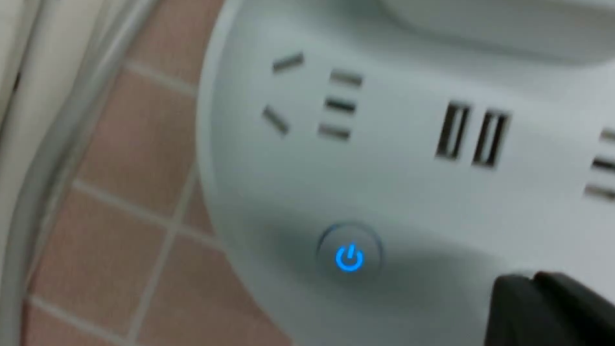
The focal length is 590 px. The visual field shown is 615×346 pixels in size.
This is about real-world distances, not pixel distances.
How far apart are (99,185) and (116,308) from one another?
3.8 cm

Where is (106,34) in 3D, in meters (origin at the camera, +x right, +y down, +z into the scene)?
(-0.057, -0.039, 0.168)

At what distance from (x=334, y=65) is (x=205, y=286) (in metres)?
0.08

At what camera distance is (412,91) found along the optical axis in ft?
0.44

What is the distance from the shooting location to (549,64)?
0.13 meters

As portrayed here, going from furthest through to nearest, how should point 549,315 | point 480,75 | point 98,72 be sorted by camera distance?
point 98,72
point 480,75
point 549,315

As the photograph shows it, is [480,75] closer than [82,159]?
Yes

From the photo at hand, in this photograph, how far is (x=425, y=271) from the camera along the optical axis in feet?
0.46

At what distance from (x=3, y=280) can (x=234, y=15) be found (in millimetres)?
106

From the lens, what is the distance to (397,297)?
14.1 cm

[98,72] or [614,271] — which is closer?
[614,271]

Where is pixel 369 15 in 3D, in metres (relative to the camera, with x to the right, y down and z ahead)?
(0.014, -0.036, 0.135)

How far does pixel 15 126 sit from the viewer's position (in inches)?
6.77

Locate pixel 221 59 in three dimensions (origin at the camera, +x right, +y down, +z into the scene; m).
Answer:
(-0.021, -0.027, 0.142)

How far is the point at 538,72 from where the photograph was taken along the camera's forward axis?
13.2 cm

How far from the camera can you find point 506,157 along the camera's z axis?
13.5 centimetres

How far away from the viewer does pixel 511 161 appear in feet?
0.44

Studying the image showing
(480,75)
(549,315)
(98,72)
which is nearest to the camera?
(549,315)

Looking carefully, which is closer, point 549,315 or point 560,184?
point 549,315

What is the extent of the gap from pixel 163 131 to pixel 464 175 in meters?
0.09

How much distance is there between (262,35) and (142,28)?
0.162 ft

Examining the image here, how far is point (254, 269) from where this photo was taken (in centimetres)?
14.7

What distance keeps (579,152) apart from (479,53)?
3.2 cm
